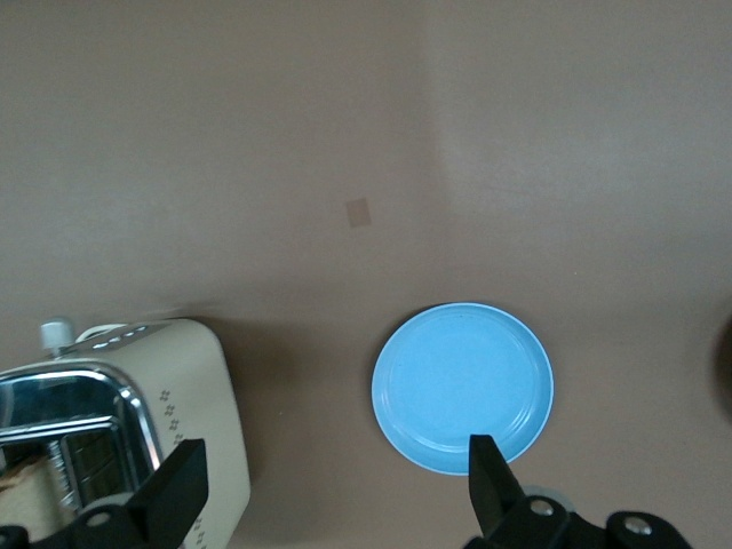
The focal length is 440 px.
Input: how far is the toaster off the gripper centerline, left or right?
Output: 20.0 centimetres to the left
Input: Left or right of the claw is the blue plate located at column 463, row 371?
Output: right
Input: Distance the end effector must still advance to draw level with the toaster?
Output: about 16.4 centimetres
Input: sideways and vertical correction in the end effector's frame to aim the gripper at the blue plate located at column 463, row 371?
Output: 11.6 centimetres to the right, 7.0 centimetres down
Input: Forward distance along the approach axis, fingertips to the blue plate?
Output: about 33.0 centimetres
